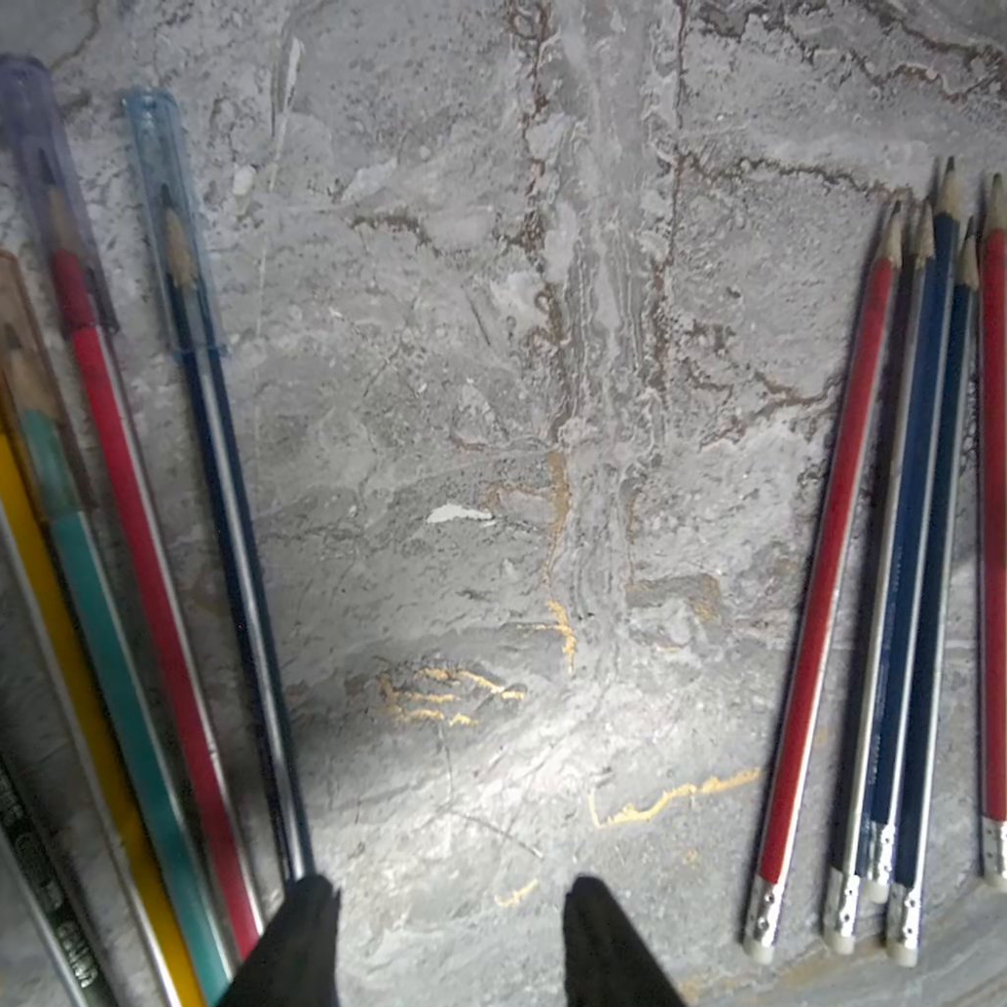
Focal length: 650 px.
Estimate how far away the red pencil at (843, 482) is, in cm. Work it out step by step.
Physical span ≈ 18.7 cm
Edge pixels: (755, 959), (895, 201)
Span in pixels = √((895 - 755)² + (959 - 201)²) = 771 px
Distance from the camera = focal length × physical span / span in pixels = 650 × 18.7 / 771 = 15.8 cm
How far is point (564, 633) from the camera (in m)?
0.155
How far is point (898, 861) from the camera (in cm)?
17.5
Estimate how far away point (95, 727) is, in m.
0.127
